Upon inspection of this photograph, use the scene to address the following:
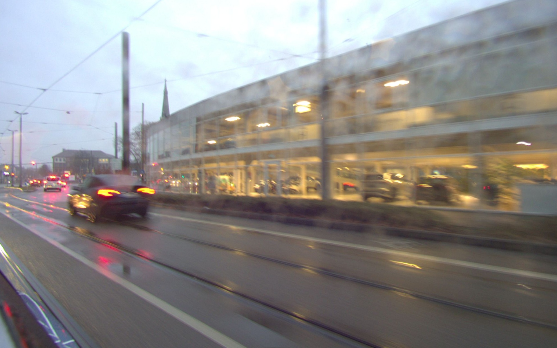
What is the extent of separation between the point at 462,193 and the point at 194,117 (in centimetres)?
1857

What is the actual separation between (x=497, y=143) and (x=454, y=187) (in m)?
2.25

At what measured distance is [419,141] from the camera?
39.9 ft

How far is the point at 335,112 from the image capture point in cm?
1543

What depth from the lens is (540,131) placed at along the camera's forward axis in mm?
9688

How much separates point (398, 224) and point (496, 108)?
19.8ft

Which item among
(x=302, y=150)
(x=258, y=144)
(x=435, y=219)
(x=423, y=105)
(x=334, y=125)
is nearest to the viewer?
(x=435, y=219)

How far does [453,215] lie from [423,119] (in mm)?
3705

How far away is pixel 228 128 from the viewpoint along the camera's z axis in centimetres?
2645

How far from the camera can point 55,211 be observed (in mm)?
14089

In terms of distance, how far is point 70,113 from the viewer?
36.6 metres

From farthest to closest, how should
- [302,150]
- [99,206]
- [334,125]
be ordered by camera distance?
[302,150] > [334,125] > [99,206]

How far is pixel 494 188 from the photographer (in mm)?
10068

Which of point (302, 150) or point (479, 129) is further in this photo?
point (302, 150)

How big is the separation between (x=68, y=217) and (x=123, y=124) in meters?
12.7

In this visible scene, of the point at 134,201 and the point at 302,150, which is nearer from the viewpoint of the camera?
the point at 134,201

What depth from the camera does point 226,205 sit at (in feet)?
41.0

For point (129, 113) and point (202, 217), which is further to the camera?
point (129, 113)

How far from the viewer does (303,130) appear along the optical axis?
15414mm

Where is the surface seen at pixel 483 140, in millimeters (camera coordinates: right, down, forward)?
(7961, -1207, 10995)

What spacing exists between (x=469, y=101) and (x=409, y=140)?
2.44 metres

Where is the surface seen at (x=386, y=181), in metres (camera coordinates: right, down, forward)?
(4.79, 0.35, 12.37)

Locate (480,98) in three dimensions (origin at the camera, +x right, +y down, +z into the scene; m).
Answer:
(7.38, -2.59, 10.36)
